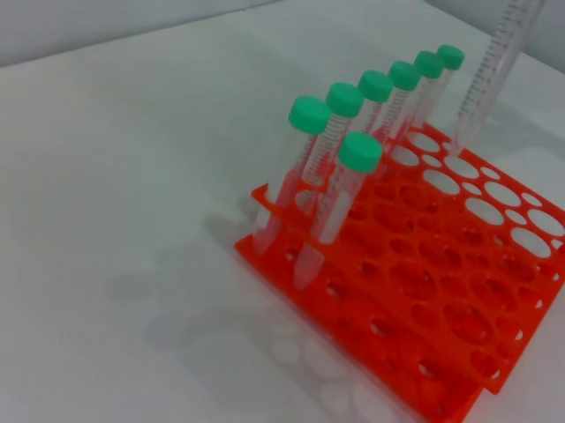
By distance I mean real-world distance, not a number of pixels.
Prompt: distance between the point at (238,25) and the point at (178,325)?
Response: Around 41.1 cm

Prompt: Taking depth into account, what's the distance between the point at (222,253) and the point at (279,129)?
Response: Around 16.6 cm

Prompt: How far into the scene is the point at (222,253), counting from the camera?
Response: Around 34.6 cm

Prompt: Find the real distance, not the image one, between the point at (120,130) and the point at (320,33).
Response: Around 34.6 cm

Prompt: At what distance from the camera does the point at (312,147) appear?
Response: Around 29.3 cm

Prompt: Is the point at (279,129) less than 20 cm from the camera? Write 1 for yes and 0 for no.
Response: 0

